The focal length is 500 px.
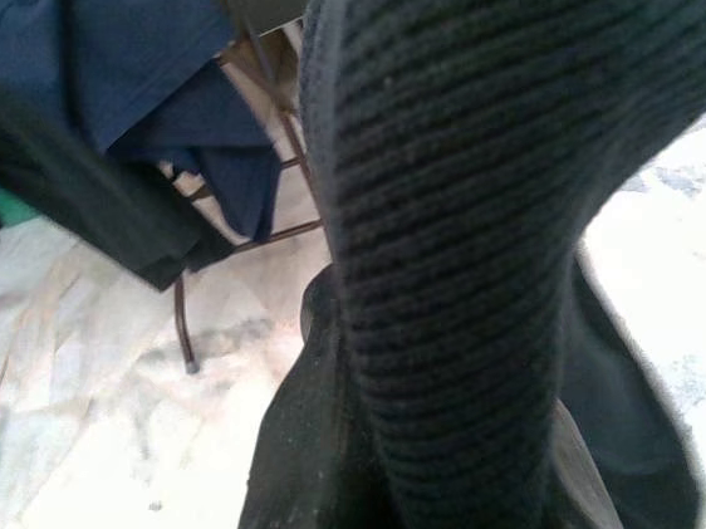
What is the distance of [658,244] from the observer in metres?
0.835

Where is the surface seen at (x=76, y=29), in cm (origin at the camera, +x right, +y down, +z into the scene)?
(-20.7, -17.5, 38.0)

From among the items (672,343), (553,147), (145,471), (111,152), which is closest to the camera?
(553,147)

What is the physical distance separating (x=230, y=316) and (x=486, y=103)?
44.12 inches

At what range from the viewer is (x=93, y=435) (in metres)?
1.091

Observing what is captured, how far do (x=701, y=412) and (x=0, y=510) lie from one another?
4.355ft

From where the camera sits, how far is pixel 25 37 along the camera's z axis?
0.373 m

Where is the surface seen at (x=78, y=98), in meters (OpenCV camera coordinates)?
(-0.216, -0.130, 0.400)

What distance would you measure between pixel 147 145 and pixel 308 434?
44.0 cm

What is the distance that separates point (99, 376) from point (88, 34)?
3.299ft

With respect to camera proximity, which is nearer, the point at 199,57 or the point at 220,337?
the point at 199,57

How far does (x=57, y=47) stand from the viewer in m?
0.381

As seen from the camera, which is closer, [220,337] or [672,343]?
[672,343]

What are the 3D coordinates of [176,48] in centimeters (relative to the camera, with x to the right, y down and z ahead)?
(-13.5, -16.5, 38.9)

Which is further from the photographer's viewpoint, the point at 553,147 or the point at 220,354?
the point at 220,354

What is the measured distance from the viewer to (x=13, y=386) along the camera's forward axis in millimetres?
1309

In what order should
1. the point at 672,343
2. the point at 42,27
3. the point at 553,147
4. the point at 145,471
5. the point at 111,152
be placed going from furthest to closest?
the point at 145,471, the point at 672,343, the point at 111,152, the point at 42,27, the point at 553,147

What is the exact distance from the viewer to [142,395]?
43.31 inches

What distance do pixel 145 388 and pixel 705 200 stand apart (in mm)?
1152

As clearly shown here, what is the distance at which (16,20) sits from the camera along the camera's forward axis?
0.371 m

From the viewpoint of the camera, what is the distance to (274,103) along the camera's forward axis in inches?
34.01

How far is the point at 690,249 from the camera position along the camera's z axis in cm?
81.0

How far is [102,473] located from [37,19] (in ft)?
3.037
